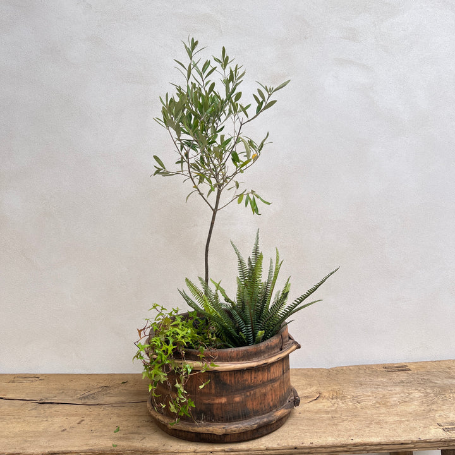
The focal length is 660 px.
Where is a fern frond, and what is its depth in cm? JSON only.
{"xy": [240, 263], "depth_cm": 180.1}
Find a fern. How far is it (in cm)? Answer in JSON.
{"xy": [248, 301], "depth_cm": 173.0}
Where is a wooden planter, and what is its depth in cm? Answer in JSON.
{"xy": [235, 394], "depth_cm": 166.9}
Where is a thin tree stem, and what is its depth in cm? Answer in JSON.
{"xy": [210, 232], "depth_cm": 186.8}
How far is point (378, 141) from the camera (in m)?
2.20
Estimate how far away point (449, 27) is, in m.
2.20
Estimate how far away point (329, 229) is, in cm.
221.4
